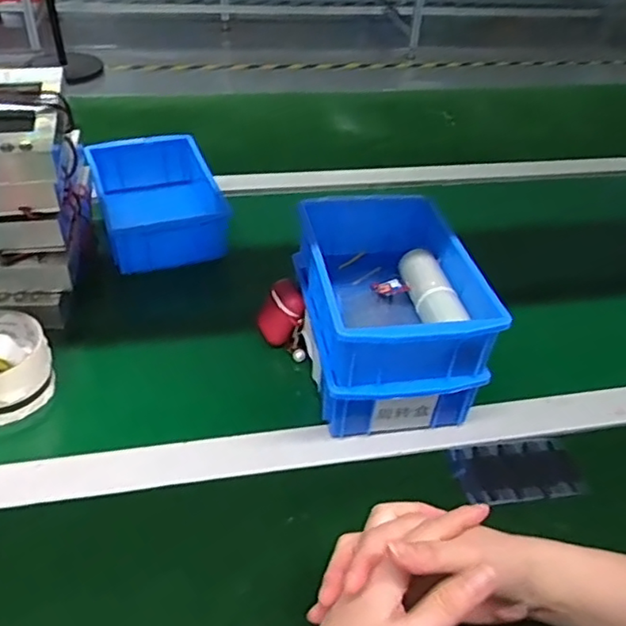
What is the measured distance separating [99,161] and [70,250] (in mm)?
259

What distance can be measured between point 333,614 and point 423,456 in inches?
8.44

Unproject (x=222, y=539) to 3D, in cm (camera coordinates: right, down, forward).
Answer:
(-6.4, 16.1, 44.7)

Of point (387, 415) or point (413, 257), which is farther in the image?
point (413, 257)

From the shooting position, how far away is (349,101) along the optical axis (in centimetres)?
117.9

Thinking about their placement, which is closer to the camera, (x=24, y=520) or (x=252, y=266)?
(x=24, y=520)

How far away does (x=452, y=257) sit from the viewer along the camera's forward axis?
582mm

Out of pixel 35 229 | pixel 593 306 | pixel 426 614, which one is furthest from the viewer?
pixel 593 306

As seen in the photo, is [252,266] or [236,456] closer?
[236,456]

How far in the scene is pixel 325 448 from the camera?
52.3cm

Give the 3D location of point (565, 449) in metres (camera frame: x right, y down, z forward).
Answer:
(0.224, 0.121, 0.557)

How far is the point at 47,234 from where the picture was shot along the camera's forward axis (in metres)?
0.680

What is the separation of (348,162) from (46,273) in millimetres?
805

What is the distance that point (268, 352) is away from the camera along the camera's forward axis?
0.642m

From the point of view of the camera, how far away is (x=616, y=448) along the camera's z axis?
56.1 cm

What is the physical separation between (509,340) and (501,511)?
53.8 cm

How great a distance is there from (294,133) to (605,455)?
993mm

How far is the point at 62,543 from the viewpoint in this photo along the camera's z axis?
0.439 metres

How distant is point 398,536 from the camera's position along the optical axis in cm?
38.5

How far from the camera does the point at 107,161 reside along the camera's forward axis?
842mm

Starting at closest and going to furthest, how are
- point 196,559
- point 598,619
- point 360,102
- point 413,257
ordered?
point 598,619
point 196,559
point 413,257
point 360,102

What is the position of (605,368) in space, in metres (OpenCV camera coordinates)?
(0.452, 0.087, 0.973)
